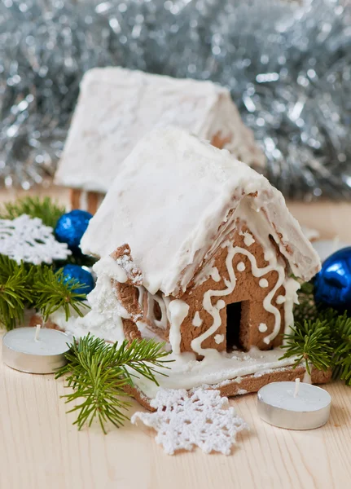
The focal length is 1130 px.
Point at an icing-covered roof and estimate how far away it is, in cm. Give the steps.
Location: (188, 209)
Endpoints: (102, 204), (297, 222)
Apparent size = sqrt((297 - 102)^2 + (222 - 204)^2) = 196 px
True size: about 11.0 cm
Depth = focal length * true size / apparent size = 1130 * 11.0 / 196 = 63.4 cm
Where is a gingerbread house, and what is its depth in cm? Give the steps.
Location: (197, 265)
Endpoints: (143, 140), (253, 389)
Apparent size = sqrt((253 - 143)^2 + (389 - 140)^2) = 272 px
True size: about 15.4 cm
Depth = focal length * true size / apparent size = 1130 * 15.4 / 272 = 64.0 cm
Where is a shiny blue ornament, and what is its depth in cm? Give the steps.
Location: (72, 228)
Endpoints: (64, 242), (81, 210)
Apparent size = sqrt((81 - 64)^2 + (242 - 210)^2) = 36 px
True size: about 2.4 cm
Depth = focal length * true size / apparent size = 1130 * 2.4 / 36 = 75.3 cm
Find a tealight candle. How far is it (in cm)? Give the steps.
Location: (294, 405)
Endpoints: (258, 402), (330, 408)
Apparent size = sqrt((330 - 258)^2 + (408 - 402)^2) = 72 px
True size: about 3.9 cm
Depth = focal length * true size / apparent size = 1130 * 3.9 / 72 = 61.2 cm
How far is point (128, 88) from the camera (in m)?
0.89
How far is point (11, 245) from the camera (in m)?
0.72
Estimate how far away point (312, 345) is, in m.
0.65
